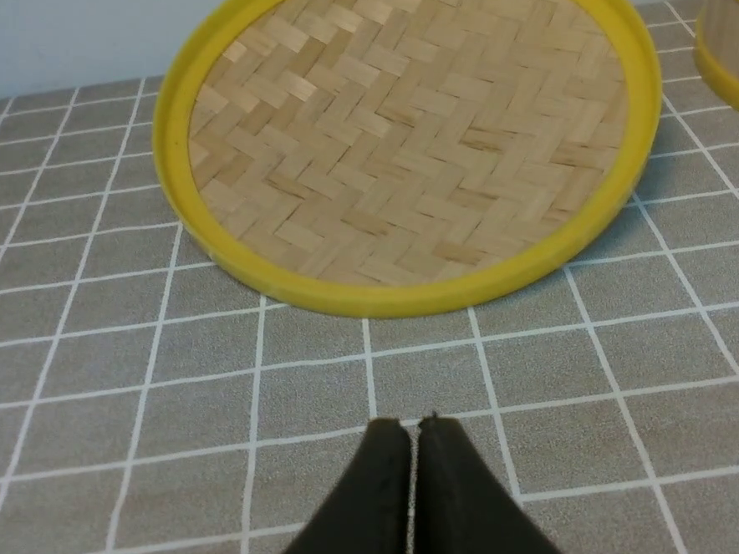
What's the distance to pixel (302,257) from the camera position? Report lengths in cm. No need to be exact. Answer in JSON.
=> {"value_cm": 36}
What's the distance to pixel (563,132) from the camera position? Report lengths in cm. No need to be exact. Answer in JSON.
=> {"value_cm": 38}
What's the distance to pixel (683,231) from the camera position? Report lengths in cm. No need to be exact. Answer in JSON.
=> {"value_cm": 36}
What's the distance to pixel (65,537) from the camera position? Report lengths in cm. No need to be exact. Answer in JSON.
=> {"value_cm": 27}
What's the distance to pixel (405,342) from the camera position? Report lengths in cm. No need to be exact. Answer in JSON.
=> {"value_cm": 32}
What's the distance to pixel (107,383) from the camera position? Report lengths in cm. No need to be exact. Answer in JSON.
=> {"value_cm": 33}
